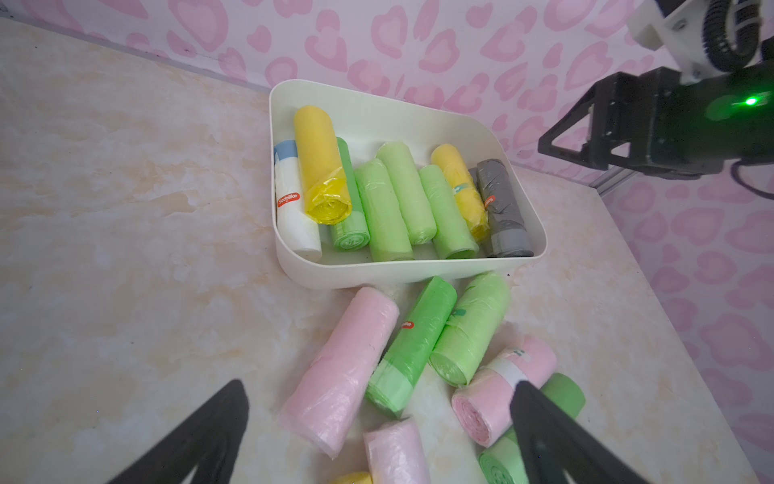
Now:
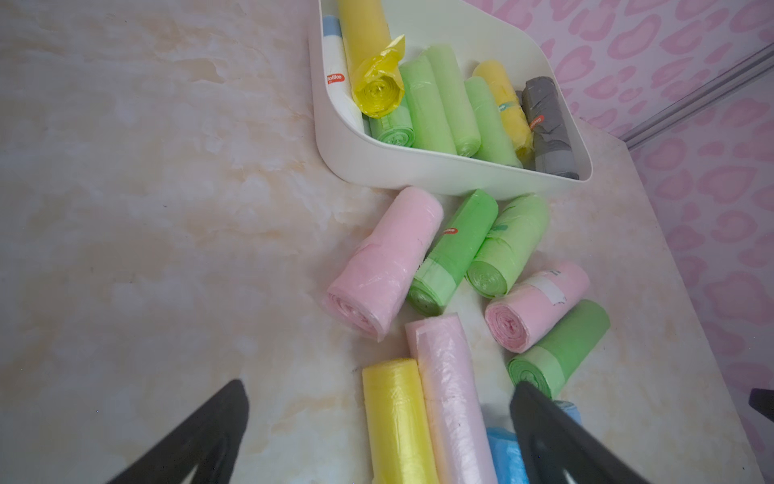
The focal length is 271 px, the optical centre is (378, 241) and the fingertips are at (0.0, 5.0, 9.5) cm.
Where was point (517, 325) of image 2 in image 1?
[480, 418]
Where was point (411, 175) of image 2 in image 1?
[366, 278]
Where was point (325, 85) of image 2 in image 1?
[278, 209]
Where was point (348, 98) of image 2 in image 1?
[303, 214]
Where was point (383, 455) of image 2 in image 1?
out of view
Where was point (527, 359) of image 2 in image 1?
[493, 455]
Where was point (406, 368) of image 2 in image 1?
out of view
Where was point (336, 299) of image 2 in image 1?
[290, 417]
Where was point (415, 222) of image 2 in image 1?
[367, 327]
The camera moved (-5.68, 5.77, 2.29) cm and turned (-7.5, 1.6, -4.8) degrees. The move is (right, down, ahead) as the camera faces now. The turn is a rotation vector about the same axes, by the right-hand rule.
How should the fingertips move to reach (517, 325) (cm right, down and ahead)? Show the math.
Same point in image 1: (480, 418)
Lens distortion: small
Without the rotation = (480, 418) rotated by (7.5, -1.6, 4.8) degrees = (452, 377)
Shift in x = 452 - 517 = -65 px
Pixels from centre = 452 - 378 = 74 px
Depth = (focal length * move right - pixels from centre * move ahead) / shift = (271 * (-5.68) - 74 * 2.29) / (-65) = (-1539.28 - 169.46) / (-65) = -1708.74 / (-65) = 26.3 cm
Right of the camera ≈ 13.5 cm
Down from the camera ≈ 7.7 cm
Offset = (right, down, depth) - fingertips = (13.5, 7.7, 26.3) - (0.0, 5.0, 9.5) = (13.5, 2.7, 16.8) cm
Between the fingers? no
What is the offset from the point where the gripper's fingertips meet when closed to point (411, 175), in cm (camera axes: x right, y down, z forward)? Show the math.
Same point in image 1: (366, 278)
Lens distortion: small, but non-square pixels can throw off triangulation
Estimated depth ≈ 26.6 cm
Right of the camera ≈ 3.2 cm
Down from the camera ≈ -6.0 cm
Offset = (right, down, depth) - fingertips = (3.2, -6.0, 26.6) - (0.0, 5.0, 9.5) = (3.2, -11.0, 17.1) cm
Between the fingers? no
